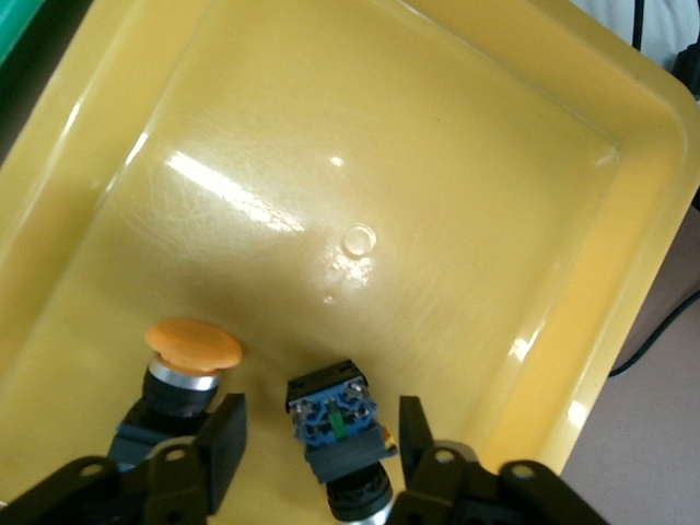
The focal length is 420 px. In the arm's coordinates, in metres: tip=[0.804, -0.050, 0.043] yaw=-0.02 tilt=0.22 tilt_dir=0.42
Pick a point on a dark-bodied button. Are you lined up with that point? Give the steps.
Dark-bodied button: pixel (340, 420)
Going straight down, the gripper lands at: (318, 402)
Offset right in the picture ≈ 0.009 m
Offset up in the picture ≈ -0.008 m
Picture right, in the arm's axes = (cos(yaw), sin(yaw)) = (cos(-0.02), sin(-0.02)) = (1.000, -0.020)
Picture up, in the arm's axes = (-sin(yaw), cos(yaw)) = (0.020, 1.000)
Move = offset right · picture right + offset up · picture up = 0.009 · (1.000, -0.020) + (-0.008) · (0.020, 1.000) = (0.009, -0.008) m
New position = tip + move = (0.804, -0.050) + (0.009, -0.008) = (0.813, -0.058) m
Length of the move = √(0.009² + (-0.008)²) = 0.012 m
Lined up (within 0.02 m)? 0.012 < 0.02, so yes
